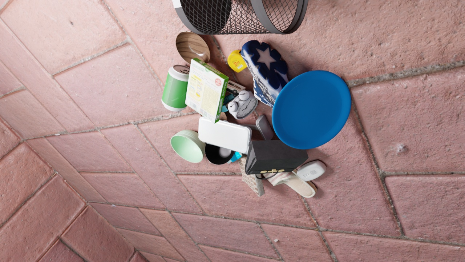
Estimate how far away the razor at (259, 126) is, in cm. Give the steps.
Opposite edges: (258, 116), (271, 139)
Real size across the line of sight: about 9.0 cm
Size in the image = sqrt((271 - 258)^2 + (139 - 116)^2) = 26 px
Focal length: about 330 px
Depth = focal length * real size / size in the image = 330 * 9.0 / 26 = 114.2 cm
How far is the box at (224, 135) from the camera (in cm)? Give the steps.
Opposite edges: (198, 126), (250, 141)
Real size across the line of sight: about 18.9 cm
Size in the image = sqrt((250 - 198)^2 + (141 - 126)^2) = 54 px
Depth = focal length * real size / size in the image = 330 * 18.9 / 54 = 115.5 cm
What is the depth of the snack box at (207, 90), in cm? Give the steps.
Opposite edges: (195, 58), (214, 123)
Real size across the line of sight: about 21.0 cm
Size in the image = sqrt((214 - 195)^2 + (123 - 58)^2) = 68 px
Depth = focal length * real size / size in the image = 330 * 21.0 / 68 = 101.9 cm
